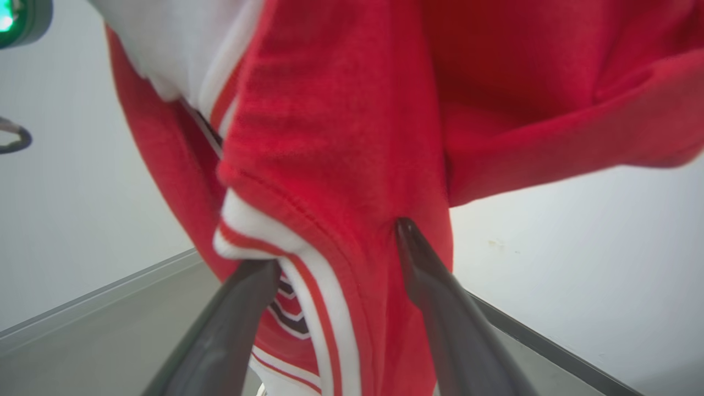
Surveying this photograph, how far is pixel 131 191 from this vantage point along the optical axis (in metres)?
0.622

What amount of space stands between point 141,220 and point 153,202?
0.055 m

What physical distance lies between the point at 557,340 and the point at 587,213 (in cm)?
28.3

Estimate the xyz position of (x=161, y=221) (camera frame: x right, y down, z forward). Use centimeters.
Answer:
(-49.4, 0.5, 69.0)

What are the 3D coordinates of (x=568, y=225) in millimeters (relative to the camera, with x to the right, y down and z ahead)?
(363, 11, 444)

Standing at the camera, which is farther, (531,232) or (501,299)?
(501,299)

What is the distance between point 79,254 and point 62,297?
0.368ft

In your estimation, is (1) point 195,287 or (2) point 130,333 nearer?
(2) point 130,333

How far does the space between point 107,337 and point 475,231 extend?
0.867m

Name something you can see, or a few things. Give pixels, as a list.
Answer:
- striped hem (308,275)

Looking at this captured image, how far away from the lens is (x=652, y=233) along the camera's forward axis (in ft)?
1.192

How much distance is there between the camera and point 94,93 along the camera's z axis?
0.515 meters

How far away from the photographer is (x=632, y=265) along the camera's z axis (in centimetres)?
39.5

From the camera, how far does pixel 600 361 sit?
18.94 inches

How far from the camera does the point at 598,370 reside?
19.25 inches

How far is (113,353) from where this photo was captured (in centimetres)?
56.9

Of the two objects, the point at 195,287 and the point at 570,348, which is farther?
the point at 195,287

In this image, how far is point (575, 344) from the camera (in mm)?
507
